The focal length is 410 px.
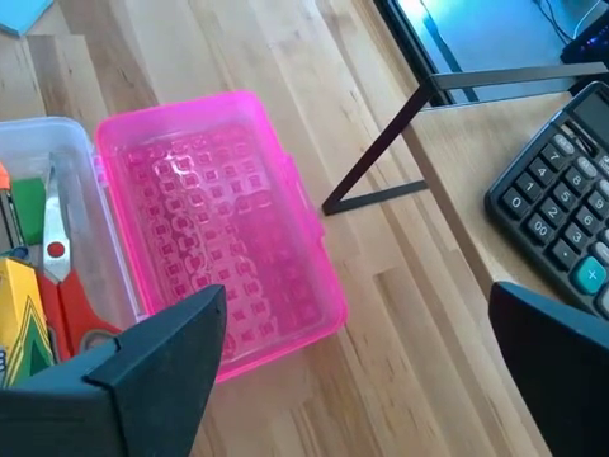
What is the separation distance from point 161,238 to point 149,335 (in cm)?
26.7

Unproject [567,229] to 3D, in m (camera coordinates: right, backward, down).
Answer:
(0.165, -0.250, 0.000)

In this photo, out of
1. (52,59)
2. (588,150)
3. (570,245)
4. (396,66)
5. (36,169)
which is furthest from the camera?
(396,66)

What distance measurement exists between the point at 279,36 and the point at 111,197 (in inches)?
10.54

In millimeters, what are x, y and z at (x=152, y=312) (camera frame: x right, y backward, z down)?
(-110, -303, 61)

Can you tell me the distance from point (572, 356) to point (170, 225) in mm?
307

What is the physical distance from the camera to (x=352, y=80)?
1.568 feet

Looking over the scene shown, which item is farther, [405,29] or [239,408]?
[405,29]

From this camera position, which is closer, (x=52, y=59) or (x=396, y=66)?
(x=52, y=59)

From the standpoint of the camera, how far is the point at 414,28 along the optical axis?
1.771 feet

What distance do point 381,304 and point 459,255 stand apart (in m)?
0.118

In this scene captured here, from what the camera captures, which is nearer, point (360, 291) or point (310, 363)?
point (310, 363)

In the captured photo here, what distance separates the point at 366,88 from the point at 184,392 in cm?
45.6

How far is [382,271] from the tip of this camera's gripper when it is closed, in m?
0.289

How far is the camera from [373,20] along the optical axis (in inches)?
21.13

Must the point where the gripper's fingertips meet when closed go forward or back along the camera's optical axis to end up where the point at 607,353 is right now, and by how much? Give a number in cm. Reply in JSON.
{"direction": "back", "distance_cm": 4.3}

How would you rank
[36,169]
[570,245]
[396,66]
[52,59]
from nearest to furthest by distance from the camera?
1. [570,245]
2. [36,169]
3. [52,59]
4. [396,66]

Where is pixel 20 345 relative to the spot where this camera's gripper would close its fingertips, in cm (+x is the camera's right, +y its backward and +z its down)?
(-16.9, -12.0, 4.5)

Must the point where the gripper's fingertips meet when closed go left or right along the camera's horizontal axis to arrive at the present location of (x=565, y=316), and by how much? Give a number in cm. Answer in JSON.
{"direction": "right", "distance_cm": 3.7}

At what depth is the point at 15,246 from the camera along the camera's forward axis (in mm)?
291

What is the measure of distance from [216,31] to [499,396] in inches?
18.24

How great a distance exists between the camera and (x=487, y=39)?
200.8 centimetres

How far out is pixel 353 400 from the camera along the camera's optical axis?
1.090ft

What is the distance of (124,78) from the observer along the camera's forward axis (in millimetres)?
376

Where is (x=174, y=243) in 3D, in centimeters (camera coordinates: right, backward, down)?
(-10.3, -33.1, 1.2)

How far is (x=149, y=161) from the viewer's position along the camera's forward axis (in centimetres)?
35.0

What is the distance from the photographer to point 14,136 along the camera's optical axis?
0.964 ft
